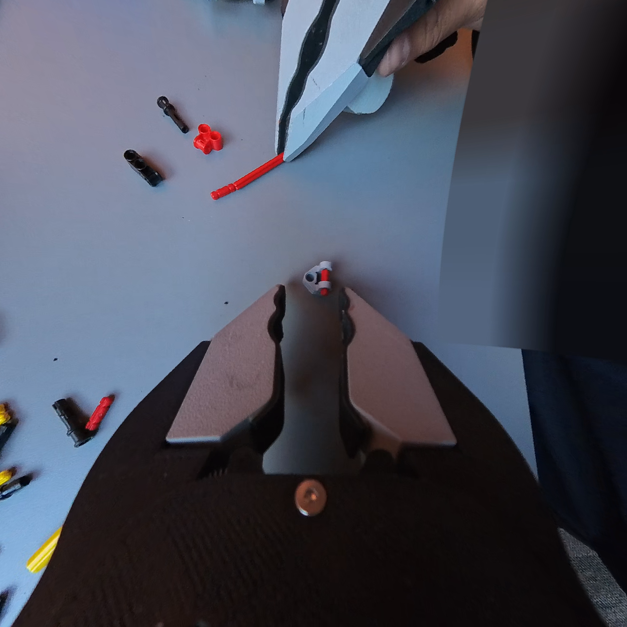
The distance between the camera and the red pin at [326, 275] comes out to 152 mm.
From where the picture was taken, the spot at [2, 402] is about 125 mm away.
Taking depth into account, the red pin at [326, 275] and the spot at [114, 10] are 241 mm apart.
